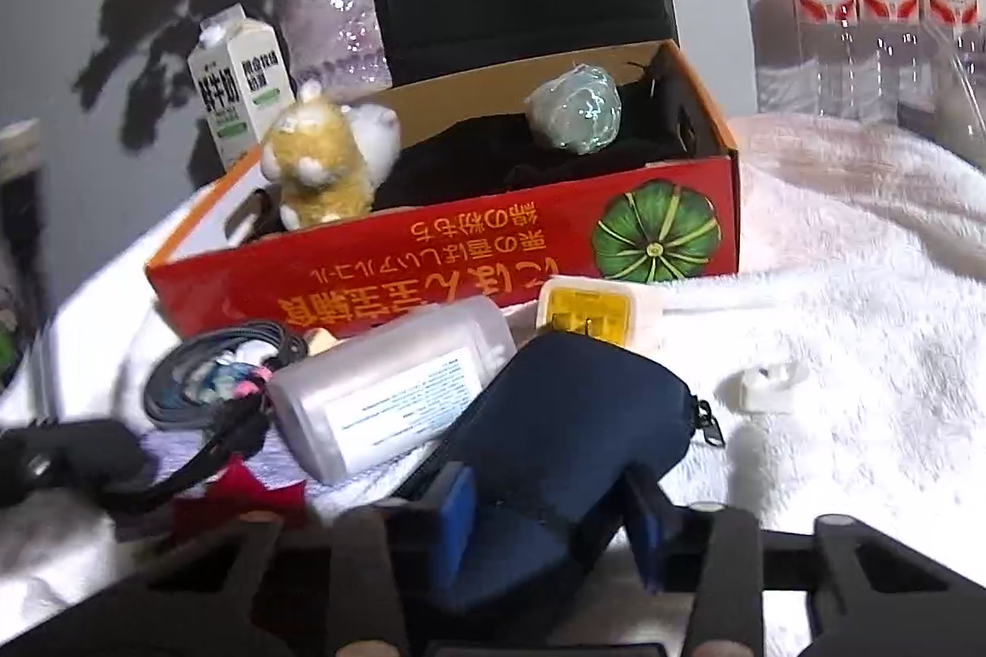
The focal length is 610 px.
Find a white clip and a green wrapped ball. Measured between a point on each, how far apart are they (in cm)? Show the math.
White clip: at (769, 385), depth ≈ 20.0 cm
Green wrapped ball: at (574, 109), depth ≈ 36.6 cm
Offset across the image ≈ 17.2 cm
Depth offset = 36.6 - 20.0 = 16.6 cm
Distance = √(offset across the image² + depth offset²) = √(17.2² + 16.6²) = 23.9 cm
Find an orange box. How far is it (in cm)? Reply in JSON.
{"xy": [464, 255], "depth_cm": 27.0}
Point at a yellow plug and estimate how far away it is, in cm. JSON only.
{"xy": [587, 311], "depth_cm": 21.6}
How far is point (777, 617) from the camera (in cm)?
11.3
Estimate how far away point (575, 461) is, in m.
0.133
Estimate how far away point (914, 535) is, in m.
0.139
